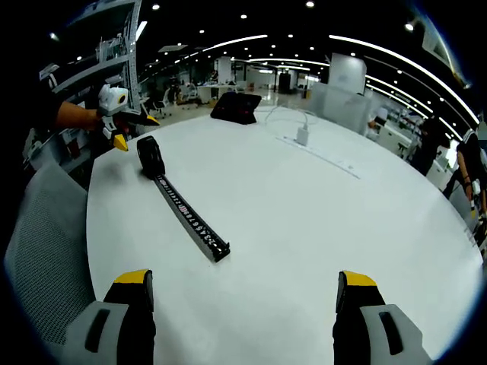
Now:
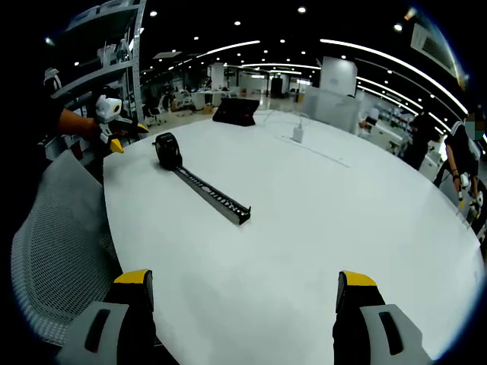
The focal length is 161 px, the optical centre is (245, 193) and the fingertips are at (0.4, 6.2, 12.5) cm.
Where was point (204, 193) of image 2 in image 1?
[180, 213]
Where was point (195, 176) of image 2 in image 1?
[175, 190]
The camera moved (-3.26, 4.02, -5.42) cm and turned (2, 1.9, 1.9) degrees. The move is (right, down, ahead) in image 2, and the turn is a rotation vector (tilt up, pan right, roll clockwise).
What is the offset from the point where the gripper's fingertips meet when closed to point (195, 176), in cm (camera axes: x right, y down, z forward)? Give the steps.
In image 1: (175, 190)
Lens distortion: too large to triangulate
Estimated depth ≈ 32.5 cm
Right of the camera ≈ -10.4 cm
Down from the camera ≈ -3.4 cm
From the fingertips = (right, down, depth) - fingertips = (-10.4, -3.4, 32.5) - (0.4, 6.2, 12.5) = (-10.8, -9.6, 20.0) cm
Between the fingers? no
